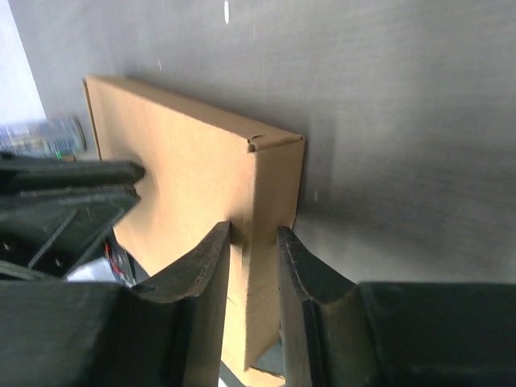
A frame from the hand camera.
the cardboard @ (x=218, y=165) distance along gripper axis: 0.7 inches
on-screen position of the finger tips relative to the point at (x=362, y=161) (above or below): below
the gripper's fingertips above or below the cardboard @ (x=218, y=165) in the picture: below
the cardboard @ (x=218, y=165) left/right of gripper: left
